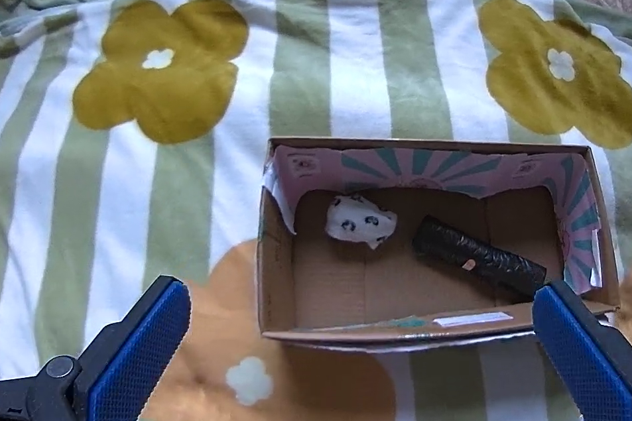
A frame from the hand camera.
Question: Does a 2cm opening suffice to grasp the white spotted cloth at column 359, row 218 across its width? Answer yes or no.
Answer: No

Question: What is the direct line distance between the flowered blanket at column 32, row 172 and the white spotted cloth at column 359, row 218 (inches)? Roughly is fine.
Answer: 18in

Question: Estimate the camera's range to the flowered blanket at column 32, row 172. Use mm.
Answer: 426mm

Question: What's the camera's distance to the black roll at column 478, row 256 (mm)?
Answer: 419mm

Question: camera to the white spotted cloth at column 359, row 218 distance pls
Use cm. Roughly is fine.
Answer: 42cm

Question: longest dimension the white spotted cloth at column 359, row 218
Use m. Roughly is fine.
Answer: 0.07m

